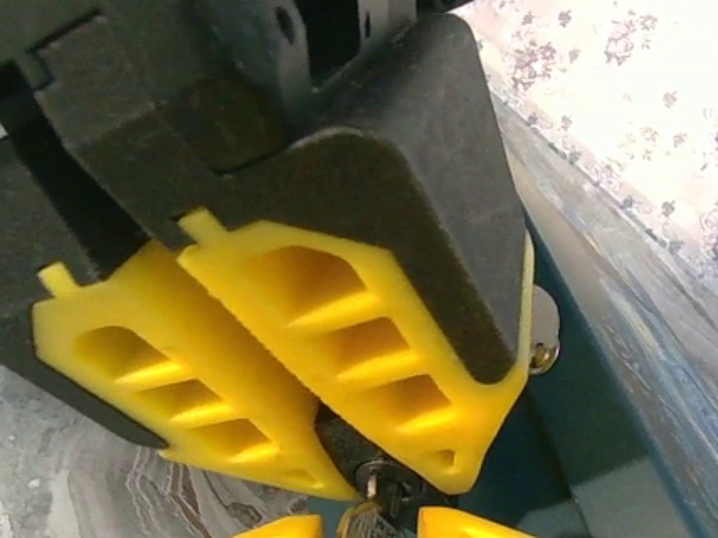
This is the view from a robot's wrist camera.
Prompt: What's the range from the camera to pixel x=325, y=395, in inches?
Response: 3.1 inches

Prompt: What's the range from the camera to pixel x=559, y=0, in inches?
Response: 22.6 inches

Prompt: What's the range from the camera to pixel x=439, y=283, in inches?
Response: 2.6 inches

Prompt: What's the range from the camera to pixel x=305, y=375, in inches?
Response: 3.0 inches

Prompt: What's the range from the camera to pixel x=665, y=234, in inches?
Response: 21.4 inches

Prompt: What's the range from the camera to pixel x=517, y=328, in inches?
Response: 3.1 inches

